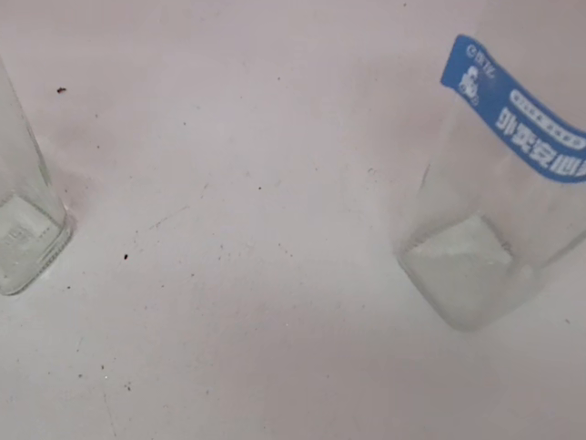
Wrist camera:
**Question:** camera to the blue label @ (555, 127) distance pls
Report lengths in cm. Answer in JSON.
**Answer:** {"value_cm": 21}

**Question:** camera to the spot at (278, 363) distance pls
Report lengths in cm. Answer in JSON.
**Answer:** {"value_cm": 29}

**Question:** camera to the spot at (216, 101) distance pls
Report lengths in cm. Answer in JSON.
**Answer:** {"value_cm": 38}

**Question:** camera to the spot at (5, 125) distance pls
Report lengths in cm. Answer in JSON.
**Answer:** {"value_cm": 26}

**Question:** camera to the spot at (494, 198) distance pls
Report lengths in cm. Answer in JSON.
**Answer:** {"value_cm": 24}

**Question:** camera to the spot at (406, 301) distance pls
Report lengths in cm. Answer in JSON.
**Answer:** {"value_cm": 32}

